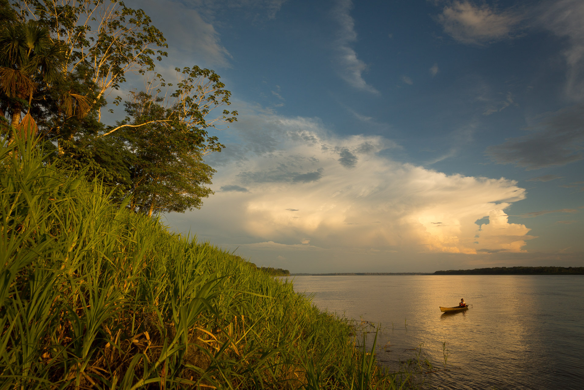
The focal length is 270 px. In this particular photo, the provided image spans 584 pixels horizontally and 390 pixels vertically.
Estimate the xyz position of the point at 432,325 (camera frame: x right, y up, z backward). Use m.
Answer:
(10.75, -9.98, -20.80)

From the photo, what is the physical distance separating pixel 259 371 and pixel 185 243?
8.99 ft

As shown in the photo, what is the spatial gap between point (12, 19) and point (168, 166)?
1358 centimetres

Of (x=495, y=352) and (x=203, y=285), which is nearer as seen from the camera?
(x=203, y=285)

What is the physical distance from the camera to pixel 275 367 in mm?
3645

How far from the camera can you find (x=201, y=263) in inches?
163

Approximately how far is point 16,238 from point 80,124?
2164 cm

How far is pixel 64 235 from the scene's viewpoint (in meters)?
3.18

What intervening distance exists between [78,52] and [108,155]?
29.1 feet

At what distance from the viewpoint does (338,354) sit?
21.6 feet

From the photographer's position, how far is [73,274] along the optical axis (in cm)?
315

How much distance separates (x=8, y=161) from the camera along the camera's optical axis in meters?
3.43

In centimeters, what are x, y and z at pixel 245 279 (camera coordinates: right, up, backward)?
(-103, -185, -593)

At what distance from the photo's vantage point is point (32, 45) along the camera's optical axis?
14.9 m

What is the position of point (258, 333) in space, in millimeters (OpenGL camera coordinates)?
(-531, -2189, -4281)

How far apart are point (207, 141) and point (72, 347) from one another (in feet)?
75.4

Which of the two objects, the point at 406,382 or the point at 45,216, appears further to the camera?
the point at 406,382

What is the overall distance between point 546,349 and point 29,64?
3232cm

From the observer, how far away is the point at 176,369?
2.70 m

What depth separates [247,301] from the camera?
4.90 m

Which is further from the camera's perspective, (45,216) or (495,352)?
(495,352)

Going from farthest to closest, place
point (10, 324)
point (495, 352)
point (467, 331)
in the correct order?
point (467, 331) → point (495, 352) → point (10, 324)

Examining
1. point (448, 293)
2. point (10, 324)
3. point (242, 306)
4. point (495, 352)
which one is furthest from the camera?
point (448, 293)
